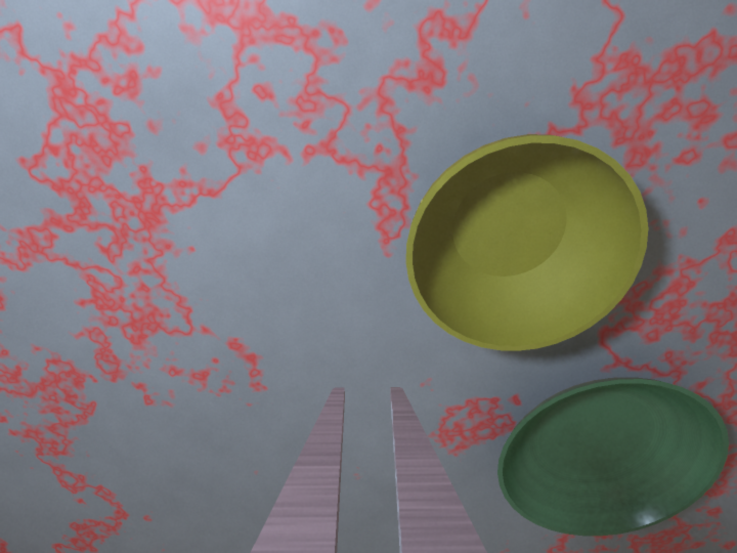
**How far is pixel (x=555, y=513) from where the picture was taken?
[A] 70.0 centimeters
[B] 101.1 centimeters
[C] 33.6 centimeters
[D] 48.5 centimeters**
C

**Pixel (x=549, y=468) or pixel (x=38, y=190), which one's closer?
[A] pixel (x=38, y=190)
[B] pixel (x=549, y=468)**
A

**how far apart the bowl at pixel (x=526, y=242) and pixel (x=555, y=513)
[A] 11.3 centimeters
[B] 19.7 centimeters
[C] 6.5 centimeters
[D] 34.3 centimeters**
B

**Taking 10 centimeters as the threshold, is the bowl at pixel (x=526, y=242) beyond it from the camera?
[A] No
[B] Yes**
B

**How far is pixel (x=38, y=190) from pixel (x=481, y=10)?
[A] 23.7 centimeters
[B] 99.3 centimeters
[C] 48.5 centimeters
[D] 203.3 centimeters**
A

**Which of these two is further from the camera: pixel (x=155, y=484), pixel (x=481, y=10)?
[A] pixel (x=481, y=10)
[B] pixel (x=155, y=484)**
B

